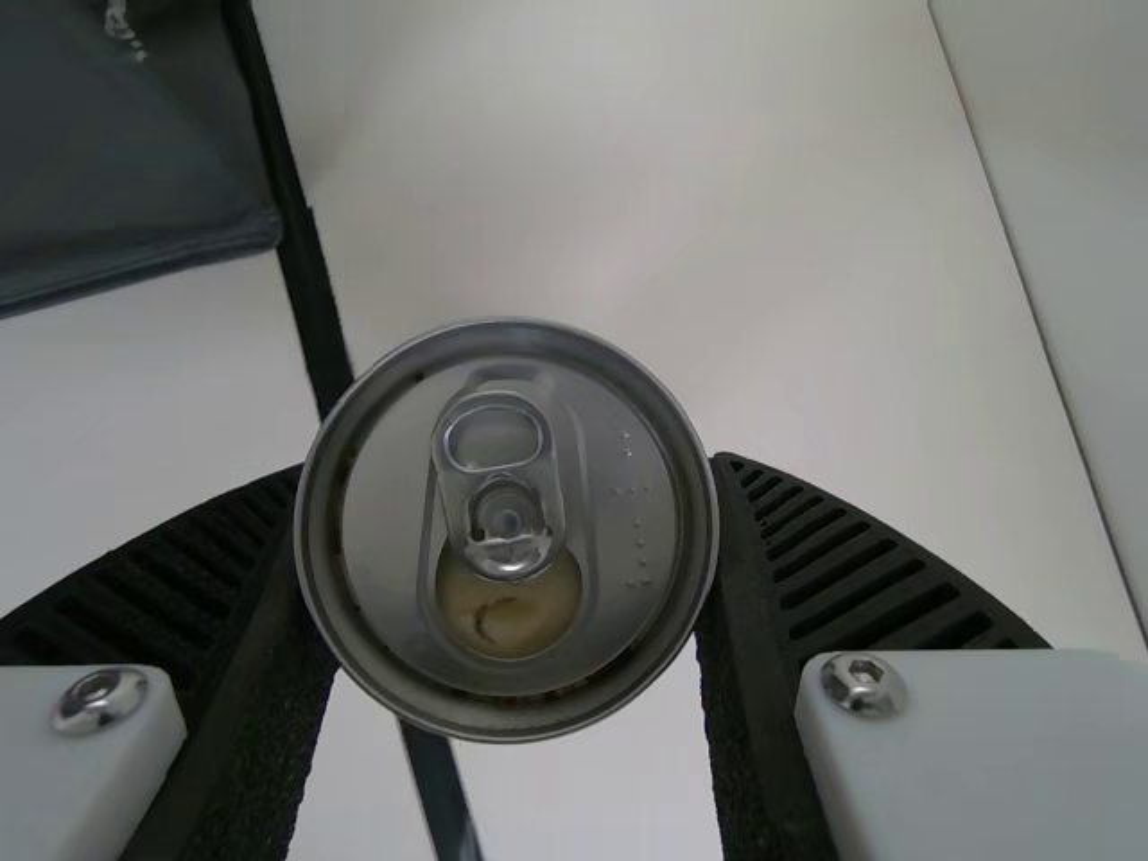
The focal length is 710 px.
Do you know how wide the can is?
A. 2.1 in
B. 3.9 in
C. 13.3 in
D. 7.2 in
A.
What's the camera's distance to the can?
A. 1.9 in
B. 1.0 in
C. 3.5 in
C.
